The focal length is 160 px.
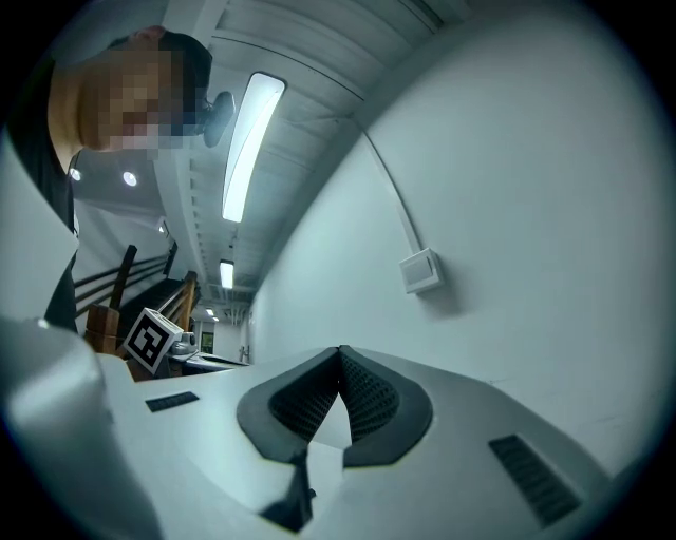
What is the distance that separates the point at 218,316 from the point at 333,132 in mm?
5331

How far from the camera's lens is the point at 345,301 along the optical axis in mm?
629

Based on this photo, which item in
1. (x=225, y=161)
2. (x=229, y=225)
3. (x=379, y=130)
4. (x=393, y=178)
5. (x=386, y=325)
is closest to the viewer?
(x=386, y=325)

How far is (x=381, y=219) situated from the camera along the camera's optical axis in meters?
0.53

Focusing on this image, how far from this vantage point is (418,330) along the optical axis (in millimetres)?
361

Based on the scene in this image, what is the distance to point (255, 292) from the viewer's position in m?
3.30

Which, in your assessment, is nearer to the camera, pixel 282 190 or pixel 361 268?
pixel 361 268

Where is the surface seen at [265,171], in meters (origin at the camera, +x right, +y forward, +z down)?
(-0.654, 1.254, -0.912)

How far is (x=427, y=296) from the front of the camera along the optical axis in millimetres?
360

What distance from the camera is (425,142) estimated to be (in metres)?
0.40

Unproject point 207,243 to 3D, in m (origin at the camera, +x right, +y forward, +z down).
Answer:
(-1.978, 2.034, -0.425)

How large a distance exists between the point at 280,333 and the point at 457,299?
1.35 meters

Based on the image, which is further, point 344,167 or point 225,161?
point 225,161

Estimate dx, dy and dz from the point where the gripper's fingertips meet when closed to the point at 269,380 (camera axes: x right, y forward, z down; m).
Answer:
(-0.026, -0.041, 0.000)

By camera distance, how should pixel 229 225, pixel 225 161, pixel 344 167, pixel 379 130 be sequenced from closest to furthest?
pixel 379 130
pixel 344 167
pixel 225 161
pixel 229 225

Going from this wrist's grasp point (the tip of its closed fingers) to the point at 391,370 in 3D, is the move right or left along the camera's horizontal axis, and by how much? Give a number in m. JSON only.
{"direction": "right", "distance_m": 0.035}

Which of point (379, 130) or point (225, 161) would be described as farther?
point (225, 161)

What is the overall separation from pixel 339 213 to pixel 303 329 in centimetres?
69.1

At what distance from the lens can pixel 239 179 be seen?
36.89 inches

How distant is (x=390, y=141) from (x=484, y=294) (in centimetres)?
66.0

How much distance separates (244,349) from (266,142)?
157.07 inches

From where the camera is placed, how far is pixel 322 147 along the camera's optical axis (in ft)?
3.71

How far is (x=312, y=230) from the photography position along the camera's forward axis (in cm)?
105.9

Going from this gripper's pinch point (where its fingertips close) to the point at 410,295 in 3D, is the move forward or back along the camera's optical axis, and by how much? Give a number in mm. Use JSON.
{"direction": "forward", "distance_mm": 295}

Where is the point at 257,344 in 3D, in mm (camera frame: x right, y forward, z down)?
(-1285, 2285, 1183)

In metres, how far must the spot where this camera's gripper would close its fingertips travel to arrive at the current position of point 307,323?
0.83

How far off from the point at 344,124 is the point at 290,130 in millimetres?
410
